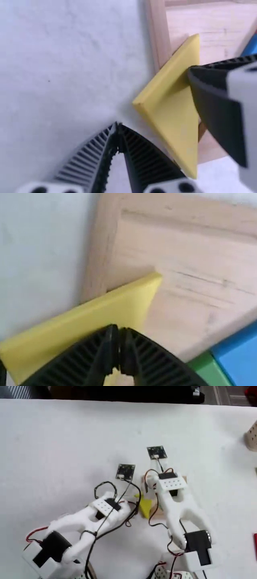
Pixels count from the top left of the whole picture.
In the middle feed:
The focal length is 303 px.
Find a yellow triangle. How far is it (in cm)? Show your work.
Location: (78, 325)
Endpoints: (4, 364), (153, 298)
Span in pixels = √((153 - 4)² + (364 - 298)²) = 163 px
Physical span ≈ 6.3 cm
Depth = focal length × physical span / span in pixels = 303 × 6.3 / 163 = 11.7 cm
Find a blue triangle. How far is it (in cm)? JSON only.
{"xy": [250, 354], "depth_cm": 12.5}
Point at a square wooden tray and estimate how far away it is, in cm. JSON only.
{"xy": [95, 246], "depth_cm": 11.8}
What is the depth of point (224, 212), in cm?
11.3
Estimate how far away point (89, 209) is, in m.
0.118
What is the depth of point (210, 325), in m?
0.130
